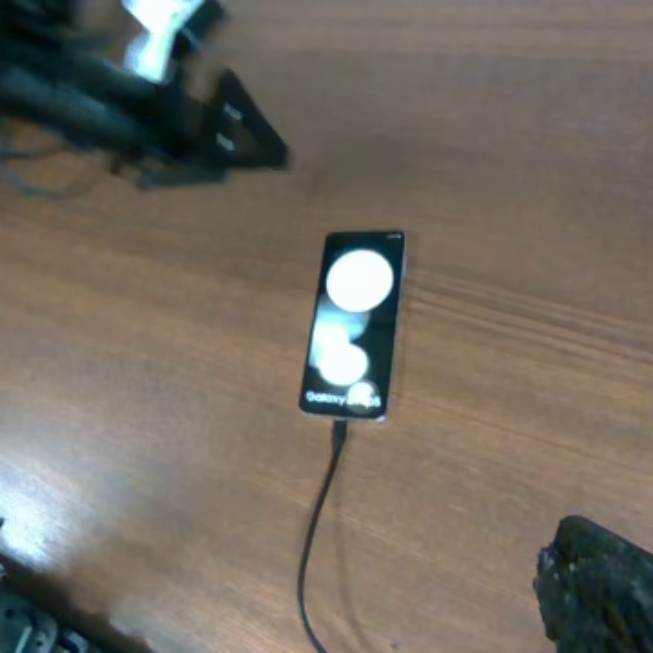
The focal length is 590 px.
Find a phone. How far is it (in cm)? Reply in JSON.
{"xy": [363, 256], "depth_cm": 50.5}
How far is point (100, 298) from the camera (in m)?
0.593
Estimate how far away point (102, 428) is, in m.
0.531
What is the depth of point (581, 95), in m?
0.504
